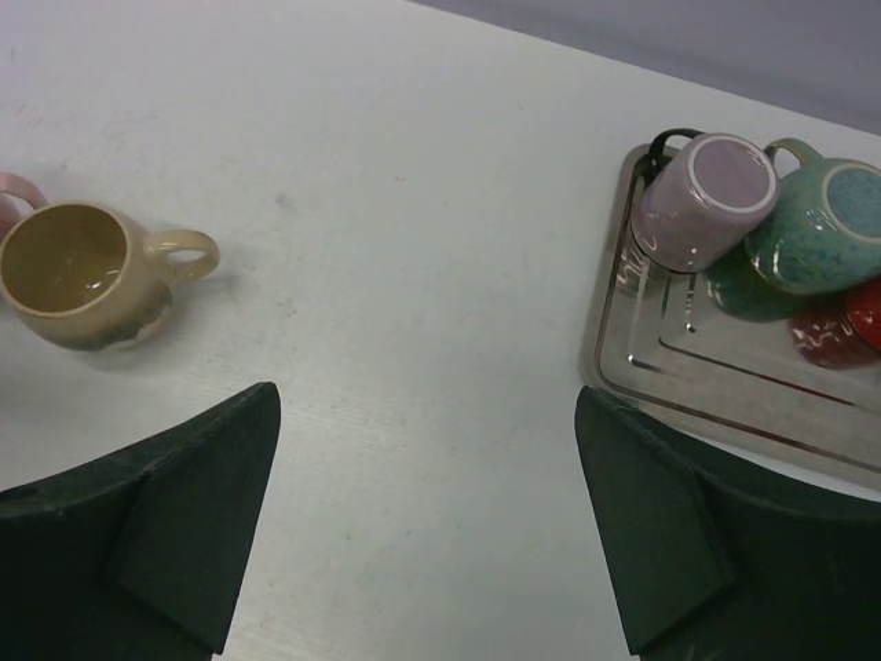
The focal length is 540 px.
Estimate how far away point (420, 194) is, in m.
0.48
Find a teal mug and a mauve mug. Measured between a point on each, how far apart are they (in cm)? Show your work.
Teal mug: pixel (818, 244), depth ≈ 41.1 cm
Mauve mug: pixel (717, 189), depth ≈ 40.7 cm
Difference across the image ≈ 9.0 cm
Depth difference = 41.1 − 40.7 = 0.4 cm
Distance = √(difference across the image² + depth difference²) = √(9.0² + 0.4²) = 9.0 cm
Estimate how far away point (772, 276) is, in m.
0.46
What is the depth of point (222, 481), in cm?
10.9
